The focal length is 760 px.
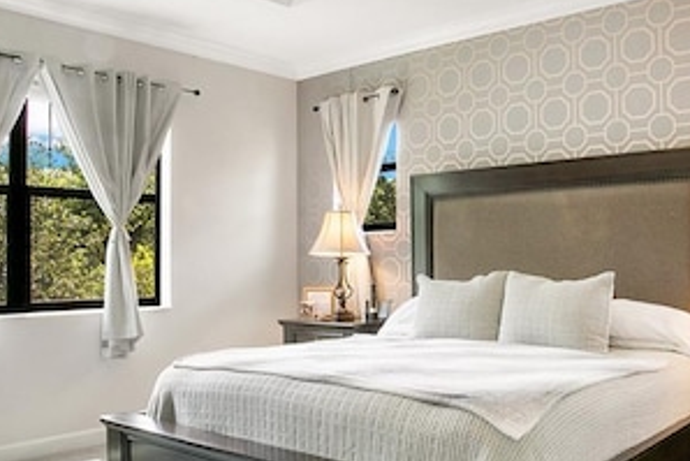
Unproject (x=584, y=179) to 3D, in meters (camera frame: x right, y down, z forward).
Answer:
(1.37, -0.29, 4.27)

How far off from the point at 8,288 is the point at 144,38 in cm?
179

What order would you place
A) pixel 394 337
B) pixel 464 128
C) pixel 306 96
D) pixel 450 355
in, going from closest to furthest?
1. pixel 450 355
2. pixel 394 337
3. pixel 464 128
4. pixel 306 96

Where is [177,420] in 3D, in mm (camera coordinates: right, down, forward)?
(-685, 787, 3146)

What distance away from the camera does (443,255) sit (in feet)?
16.0

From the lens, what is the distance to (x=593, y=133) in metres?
4.38

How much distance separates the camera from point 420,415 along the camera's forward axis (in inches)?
91.7

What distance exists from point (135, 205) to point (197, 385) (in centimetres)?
220

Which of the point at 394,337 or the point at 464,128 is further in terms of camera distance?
the point at 464,128

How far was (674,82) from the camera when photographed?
4062 millimetres

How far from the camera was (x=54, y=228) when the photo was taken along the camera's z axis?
15.4ft

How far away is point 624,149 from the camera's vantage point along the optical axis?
4.25m

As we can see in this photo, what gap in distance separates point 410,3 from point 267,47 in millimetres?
1301

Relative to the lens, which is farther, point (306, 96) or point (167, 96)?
point (306, 96)

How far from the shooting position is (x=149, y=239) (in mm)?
5168

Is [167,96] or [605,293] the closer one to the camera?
[605,293]

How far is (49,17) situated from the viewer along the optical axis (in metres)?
4.64

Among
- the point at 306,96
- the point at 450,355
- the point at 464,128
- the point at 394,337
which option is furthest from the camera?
the point at 306,96

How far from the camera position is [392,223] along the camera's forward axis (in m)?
5.39

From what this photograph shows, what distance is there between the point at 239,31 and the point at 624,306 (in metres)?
3.02

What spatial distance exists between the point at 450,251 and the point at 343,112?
1.37 metres

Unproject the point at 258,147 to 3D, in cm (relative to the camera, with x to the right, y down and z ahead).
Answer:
(-63, -61, 573)

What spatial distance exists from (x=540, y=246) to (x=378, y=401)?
2.26m
